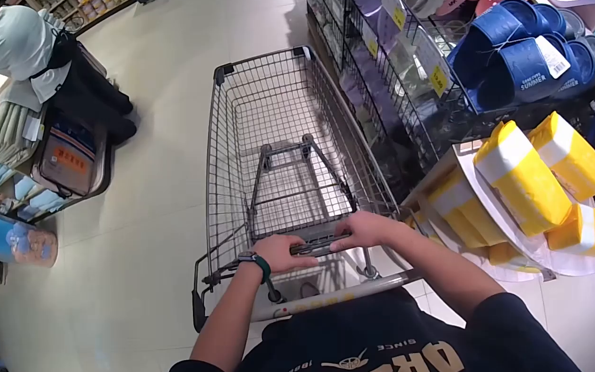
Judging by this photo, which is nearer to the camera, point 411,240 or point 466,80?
point 411,240

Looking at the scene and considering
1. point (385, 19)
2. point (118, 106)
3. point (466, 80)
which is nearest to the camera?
point (466, 80)

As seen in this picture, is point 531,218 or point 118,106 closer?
point 531,218

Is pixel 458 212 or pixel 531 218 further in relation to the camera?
pixel 458 212

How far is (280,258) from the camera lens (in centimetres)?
54.0

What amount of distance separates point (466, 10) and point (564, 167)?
58.6cm

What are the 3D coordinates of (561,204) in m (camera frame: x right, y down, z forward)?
(0.481, 0.022, 0.369)

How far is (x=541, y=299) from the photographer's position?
3.837ft

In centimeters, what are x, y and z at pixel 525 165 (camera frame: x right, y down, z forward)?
(41.2, -4.6, 41.0)

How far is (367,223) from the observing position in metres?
0.55

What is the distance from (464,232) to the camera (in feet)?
2.26

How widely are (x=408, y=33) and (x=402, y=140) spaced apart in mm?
546

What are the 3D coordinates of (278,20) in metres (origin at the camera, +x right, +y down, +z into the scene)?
(-0.162, -1.269, 1.970)

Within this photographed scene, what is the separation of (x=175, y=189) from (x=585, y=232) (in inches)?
74.88

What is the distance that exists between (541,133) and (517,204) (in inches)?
7.49

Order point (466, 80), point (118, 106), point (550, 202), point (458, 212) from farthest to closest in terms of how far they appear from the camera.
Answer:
1. point (118, 106)
2. point (458, 212)
3. point (466, 80)
4. point (550, 202)

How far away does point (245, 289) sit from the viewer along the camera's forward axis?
474mm

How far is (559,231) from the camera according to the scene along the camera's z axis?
39.4 cm

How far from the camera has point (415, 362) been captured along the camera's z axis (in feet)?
0.73

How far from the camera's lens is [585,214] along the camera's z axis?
346 mm

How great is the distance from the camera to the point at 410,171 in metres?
1.07

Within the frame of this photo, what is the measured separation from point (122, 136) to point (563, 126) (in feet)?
7.27

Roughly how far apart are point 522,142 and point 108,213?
2061mm
